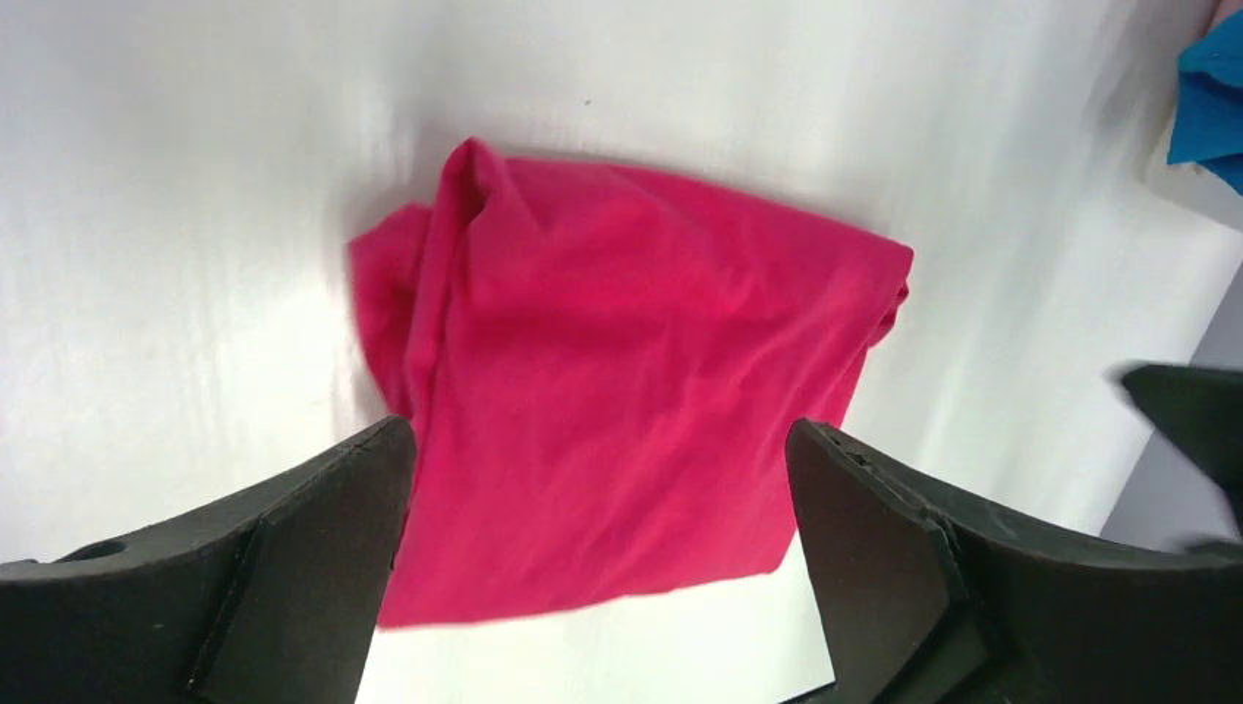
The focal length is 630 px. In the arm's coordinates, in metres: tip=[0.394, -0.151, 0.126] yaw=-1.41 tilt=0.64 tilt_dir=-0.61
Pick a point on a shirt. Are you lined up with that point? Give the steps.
Shirt: pixel (631, 396)
Spot straight below the gripper: (499, 319)
Error right in the picture: about 0.057 m
Error up in the picture: about -0.049 m
Picture right, in the arm's axes = (cos(yaw), sin(yaw)) = (cos(-1.41), sin(-1.41)) = (0.160, -0.987)
Picture up, in the arm's axes = (-sin(yaw), cos(yaw)) = (0.987, 0.160)
Move = error right * picture right + error up * picture up = 0.057 * (0.160, -0.987) + (-0.049) * (0.987, 0.160) = (-0.039, -0.064) m
Goal = tip + move = (0.394, -0.151) + (-0.039, -0.064) = (0.355, -0.215) m
Length of the move = sqrt((-0.039)^2 + (-0.064)^2) = 0.075 m
Lined up (within 0.02 m)? 0.075 >= 0.02, so no
